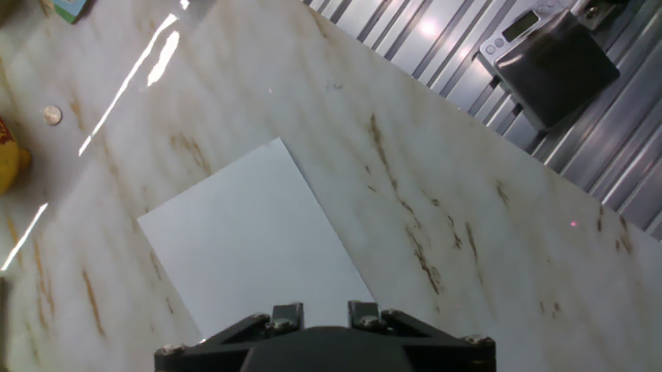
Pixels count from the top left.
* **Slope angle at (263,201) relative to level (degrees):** 1 degree
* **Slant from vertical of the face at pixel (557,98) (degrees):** 87 degrees
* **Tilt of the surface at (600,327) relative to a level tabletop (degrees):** 0 degrees
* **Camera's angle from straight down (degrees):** 6 degrees
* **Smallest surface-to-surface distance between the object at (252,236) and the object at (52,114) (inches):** 6.3 in
